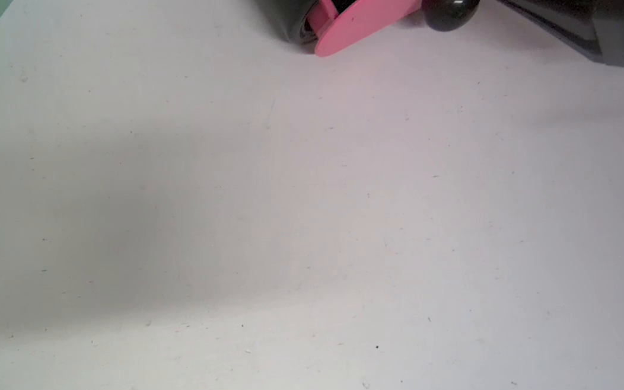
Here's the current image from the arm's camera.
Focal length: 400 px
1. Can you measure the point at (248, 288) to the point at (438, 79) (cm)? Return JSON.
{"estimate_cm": 18.8}
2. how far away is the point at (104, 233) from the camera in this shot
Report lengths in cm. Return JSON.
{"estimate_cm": 20.0}
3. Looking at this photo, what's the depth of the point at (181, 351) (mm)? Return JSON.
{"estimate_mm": 200}
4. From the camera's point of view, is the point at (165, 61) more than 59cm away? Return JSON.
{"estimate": false}
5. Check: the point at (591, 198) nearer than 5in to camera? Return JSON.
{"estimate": false}
